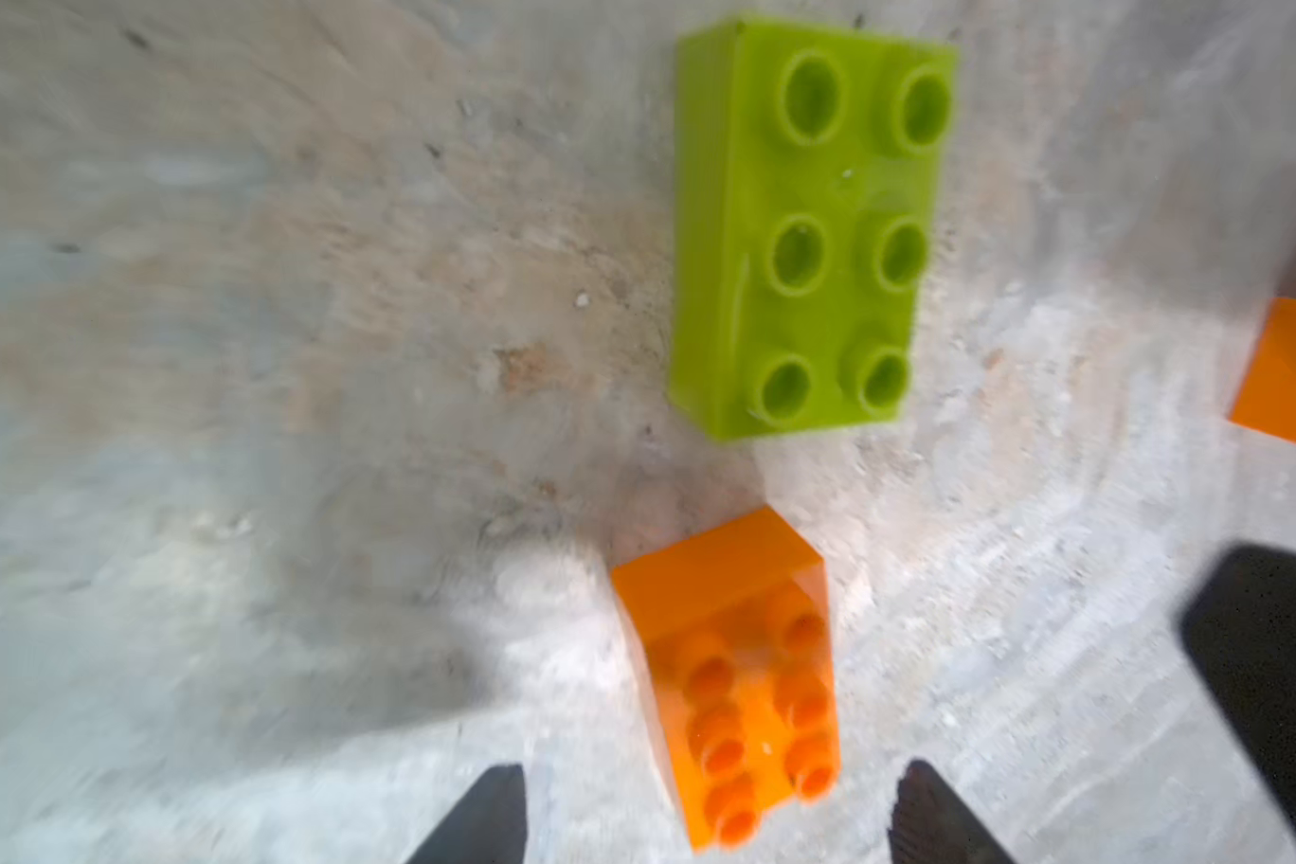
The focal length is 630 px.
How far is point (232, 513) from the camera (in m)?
0.078
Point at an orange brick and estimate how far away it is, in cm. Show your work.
Position in the image: (726, 603)
Edges: (707, 533), (777, 803)
Size in the image = √((777 - 707)² + (803 - 533)²) = 279 px
Real size ≈ 4.5 cm
Depth = focal length · real size / size in the image = 630 · 4.5 / 279 = 10.2 cm
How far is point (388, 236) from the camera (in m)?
0.075
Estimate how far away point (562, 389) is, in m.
0.089
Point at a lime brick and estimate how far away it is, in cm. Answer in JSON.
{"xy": [814, 114], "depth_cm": 7.7}
